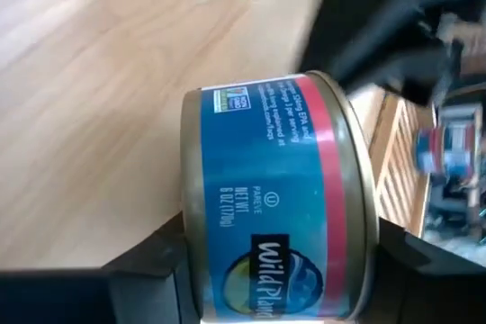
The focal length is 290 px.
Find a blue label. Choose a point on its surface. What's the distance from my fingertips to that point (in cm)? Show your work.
Where the fingertips would meet: at (266, 211), depth: about 10.9 cm
Blue label: at (266, 223), depth: about 6.7 cm
Forward = object depth - fingertip depth = 6.7 - 10.9 = -4.2 cm
Right of the fingertips: about -0.4 cm
Down from the fingertips: about -0.4 cm
Straight-line distance = sqrt(forward^2 + right^2 + down^2) = sqrt((-4.2)^2 + (-0.4)^2 + (-0.4)^2) = 4.2 cm
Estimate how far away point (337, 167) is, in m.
0.067
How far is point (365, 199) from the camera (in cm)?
6.7
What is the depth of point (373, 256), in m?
0.069
